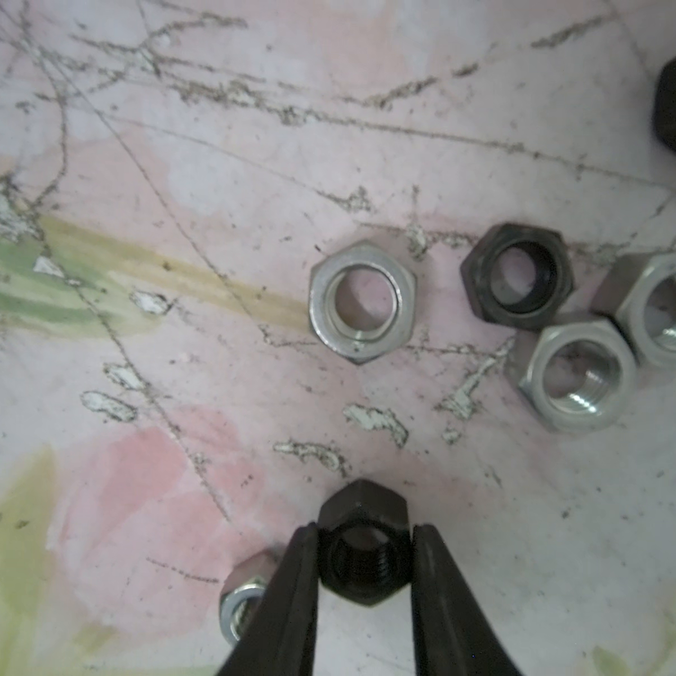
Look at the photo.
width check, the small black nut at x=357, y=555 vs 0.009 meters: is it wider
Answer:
Yes
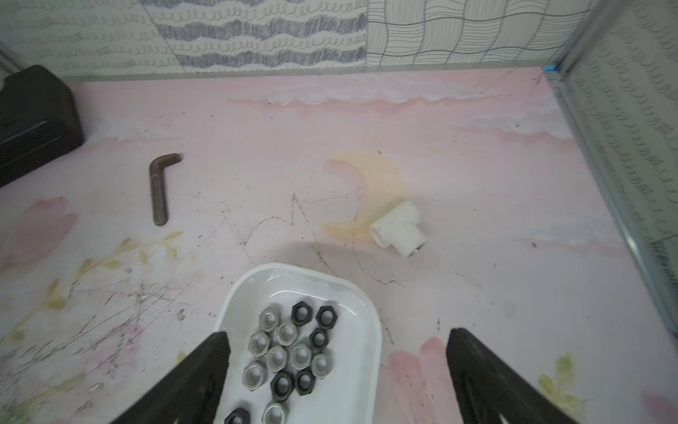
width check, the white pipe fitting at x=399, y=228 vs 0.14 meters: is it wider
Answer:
No
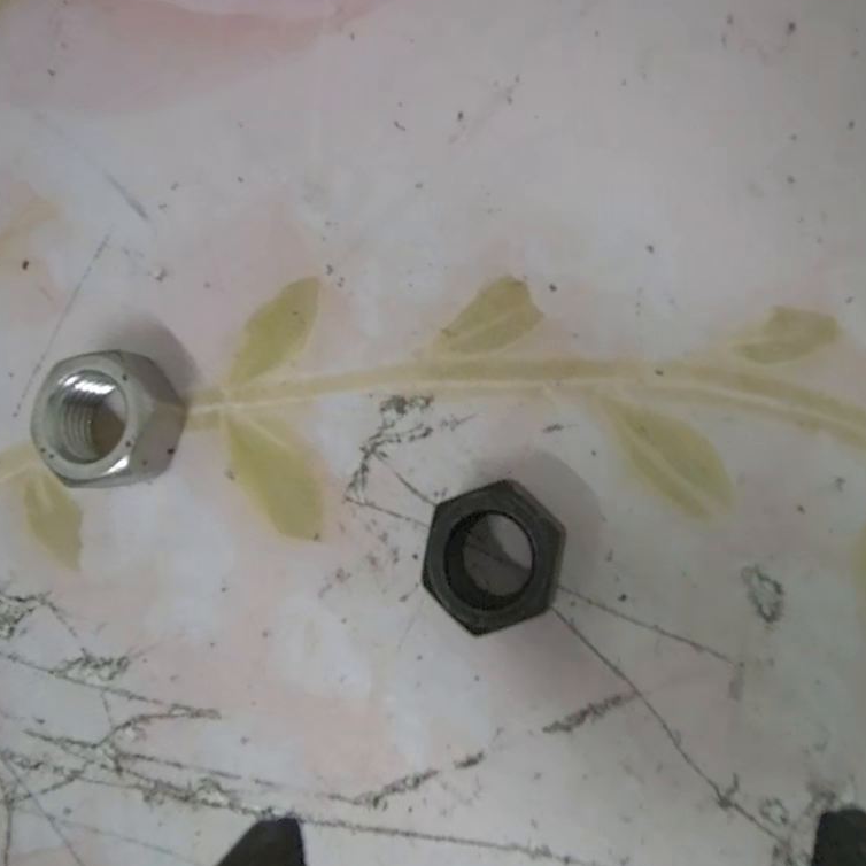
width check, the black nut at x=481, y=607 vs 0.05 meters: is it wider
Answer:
No
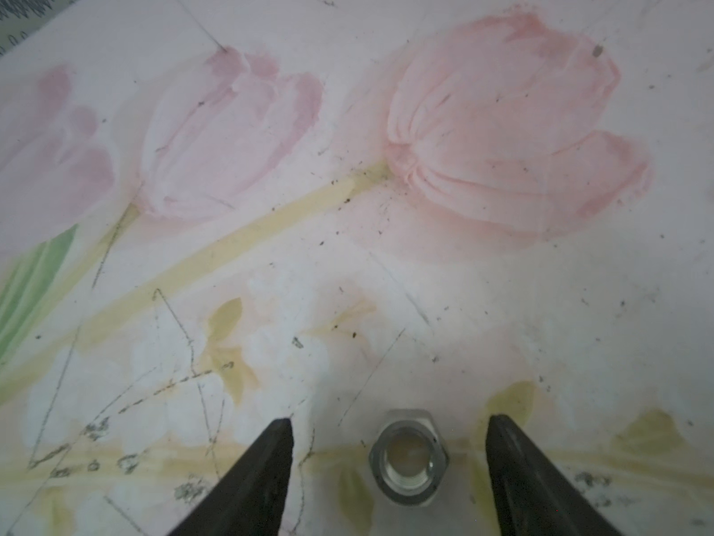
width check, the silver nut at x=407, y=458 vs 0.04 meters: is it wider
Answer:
No
